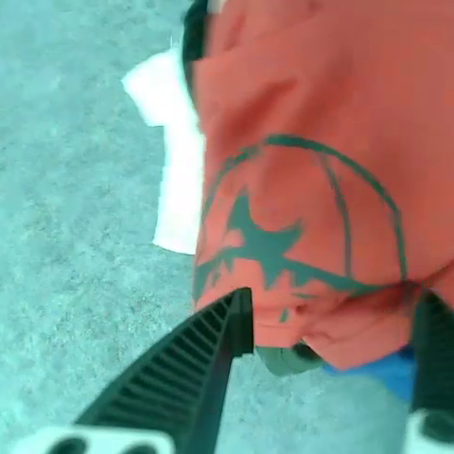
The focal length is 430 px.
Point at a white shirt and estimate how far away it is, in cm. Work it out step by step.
Location: (175, 171)
Edge pixels: (152, 55), (191, 255)
Size in the image = sqrt((191 - 152)^2 + (255 - 55)^2) = 204 px
True size: about 13.0 cm
Depth = focal length * true size / size in the image = 430 * 13.0 / 204 = 27.4 cm
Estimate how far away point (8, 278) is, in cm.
29.0
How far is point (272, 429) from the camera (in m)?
0.272
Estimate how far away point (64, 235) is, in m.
0.285
